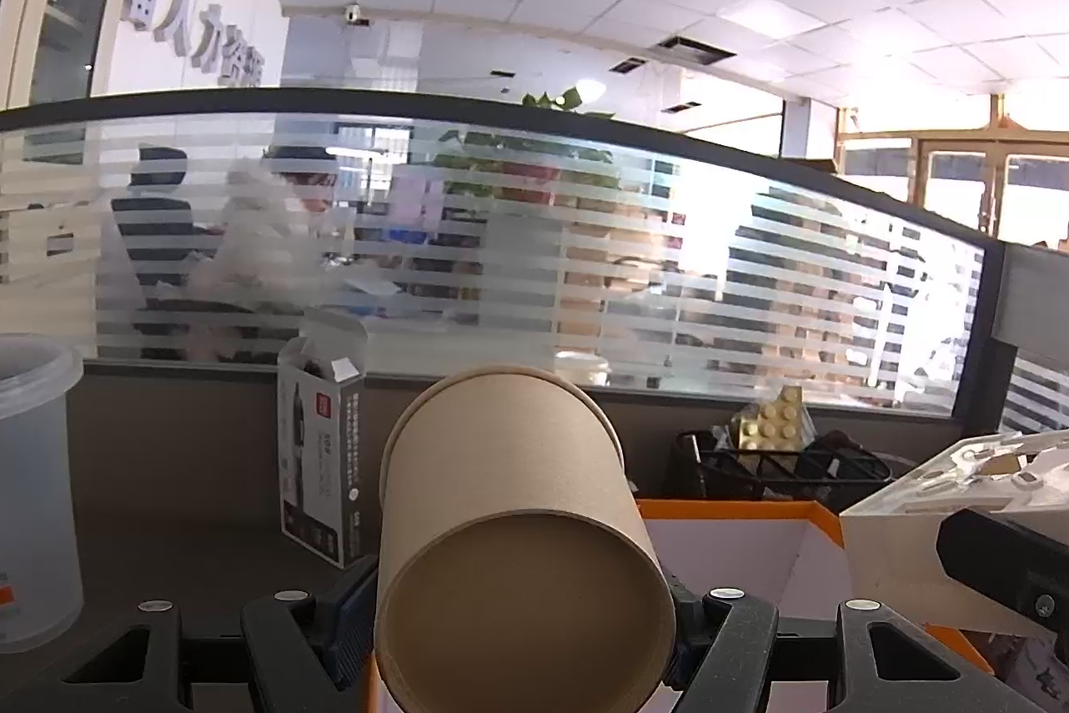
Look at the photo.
> what length is the small carton located at [319, 369]
Report lengths in m. Round it.
Around 0.18 meters, longest side.
> Camera-to-brown paper cup range? Report lengths in m. Round it.
0.10 meters.
> Tell me how far into the scene the small carton located at [319, 369] sits, measured from the camera. Report lengths in m. Round it.
Around 0.41 meters.
